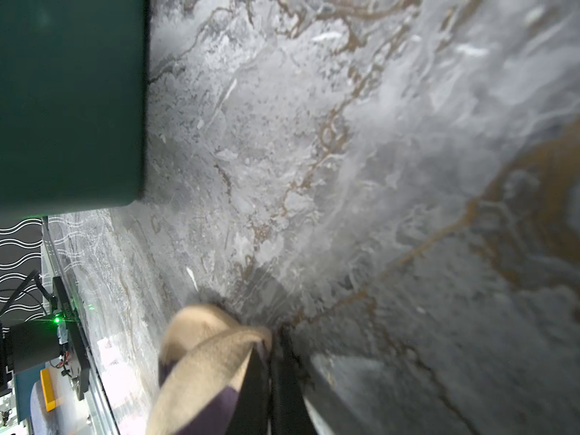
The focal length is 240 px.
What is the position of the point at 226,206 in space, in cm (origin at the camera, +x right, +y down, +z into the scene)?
(-2.8, -0.5, 10.3)

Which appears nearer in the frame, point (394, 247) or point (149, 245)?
point (394, 247)

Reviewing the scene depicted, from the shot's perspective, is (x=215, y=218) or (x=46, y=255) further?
(x=46, y=255)

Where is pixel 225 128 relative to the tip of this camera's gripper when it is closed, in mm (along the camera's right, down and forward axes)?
(-18, -83, 3)

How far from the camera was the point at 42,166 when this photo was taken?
11.3 centimetres

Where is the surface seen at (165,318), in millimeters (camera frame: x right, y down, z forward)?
(-80, 60, 151)

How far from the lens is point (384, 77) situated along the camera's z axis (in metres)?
0.062

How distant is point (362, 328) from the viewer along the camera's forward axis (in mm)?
73

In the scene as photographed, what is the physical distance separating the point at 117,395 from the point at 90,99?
0.868 ft

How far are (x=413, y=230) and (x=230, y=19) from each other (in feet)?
0.311

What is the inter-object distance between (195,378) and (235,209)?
6.8cm

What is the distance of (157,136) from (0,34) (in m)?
0.068

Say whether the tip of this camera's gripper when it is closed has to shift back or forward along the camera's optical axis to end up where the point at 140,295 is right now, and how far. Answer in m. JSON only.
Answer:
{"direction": "forward", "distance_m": 0.078}

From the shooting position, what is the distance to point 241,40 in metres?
0.088

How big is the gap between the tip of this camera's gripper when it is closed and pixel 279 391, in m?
0.029

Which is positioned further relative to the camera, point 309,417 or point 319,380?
point 319,380

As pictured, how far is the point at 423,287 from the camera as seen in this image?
62mm

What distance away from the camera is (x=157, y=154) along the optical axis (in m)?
0.135

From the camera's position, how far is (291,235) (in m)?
0.084

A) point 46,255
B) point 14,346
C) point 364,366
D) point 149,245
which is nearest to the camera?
point 364,366

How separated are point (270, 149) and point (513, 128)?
0.061 meters

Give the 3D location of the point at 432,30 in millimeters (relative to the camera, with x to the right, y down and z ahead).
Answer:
(31, -38, 55)

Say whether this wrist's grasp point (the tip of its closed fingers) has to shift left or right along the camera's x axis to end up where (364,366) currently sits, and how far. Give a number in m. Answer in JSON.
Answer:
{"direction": "right", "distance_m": 0.030}

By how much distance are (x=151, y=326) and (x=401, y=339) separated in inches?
6.53

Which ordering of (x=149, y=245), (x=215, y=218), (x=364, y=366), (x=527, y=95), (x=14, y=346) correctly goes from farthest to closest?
(x=14, y=346), (x=149, y=245), (x=215, y=218), (x=364, y=366), (x=527, y=95)

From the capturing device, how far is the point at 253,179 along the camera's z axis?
0.092 metres

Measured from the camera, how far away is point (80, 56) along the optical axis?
4.28 inches
